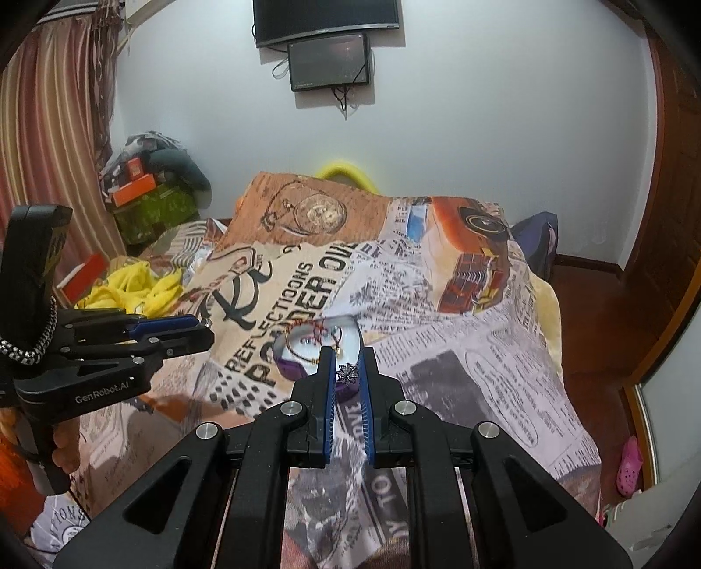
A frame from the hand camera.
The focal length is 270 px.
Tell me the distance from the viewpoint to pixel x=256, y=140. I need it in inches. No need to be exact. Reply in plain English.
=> The camera is 53 inches from pixel x=256, y=140.
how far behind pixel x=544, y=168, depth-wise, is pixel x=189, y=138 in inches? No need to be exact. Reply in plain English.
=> 12 inches farther.
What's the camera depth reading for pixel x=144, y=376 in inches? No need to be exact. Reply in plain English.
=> 4 inches or so.
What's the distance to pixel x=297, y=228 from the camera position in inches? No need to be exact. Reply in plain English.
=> 24 inches.
